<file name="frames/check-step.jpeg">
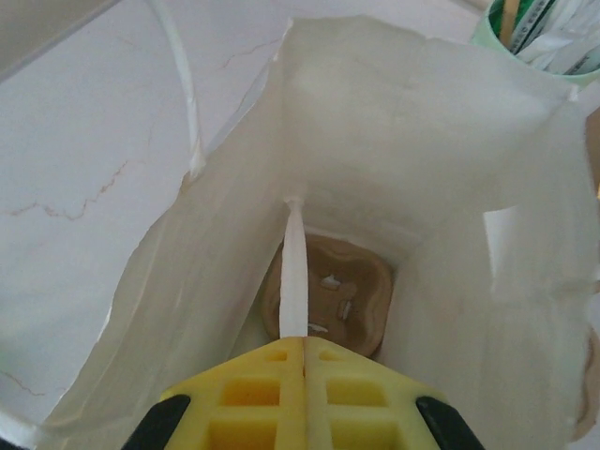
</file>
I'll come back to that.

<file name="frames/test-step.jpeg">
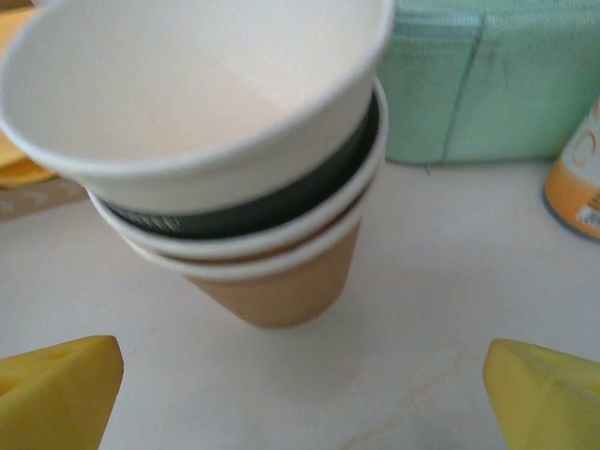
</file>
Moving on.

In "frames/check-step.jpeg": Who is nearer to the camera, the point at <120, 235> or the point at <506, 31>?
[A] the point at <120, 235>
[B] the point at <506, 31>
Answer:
B
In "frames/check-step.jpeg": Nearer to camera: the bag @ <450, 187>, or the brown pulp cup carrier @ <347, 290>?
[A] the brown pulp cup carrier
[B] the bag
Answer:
B
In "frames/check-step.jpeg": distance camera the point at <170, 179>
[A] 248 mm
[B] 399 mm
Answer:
B
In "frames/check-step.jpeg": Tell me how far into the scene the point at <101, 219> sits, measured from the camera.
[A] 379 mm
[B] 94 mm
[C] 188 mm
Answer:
A
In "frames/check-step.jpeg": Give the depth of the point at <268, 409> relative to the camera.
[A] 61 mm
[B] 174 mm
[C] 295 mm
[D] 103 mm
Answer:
A
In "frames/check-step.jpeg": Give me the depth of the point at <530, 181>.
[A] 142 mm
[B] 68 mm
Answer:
A
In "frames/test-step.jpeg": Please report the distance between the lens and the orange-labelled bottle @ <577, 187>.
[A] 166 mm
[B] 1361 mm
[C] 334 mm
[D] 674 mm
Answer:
A
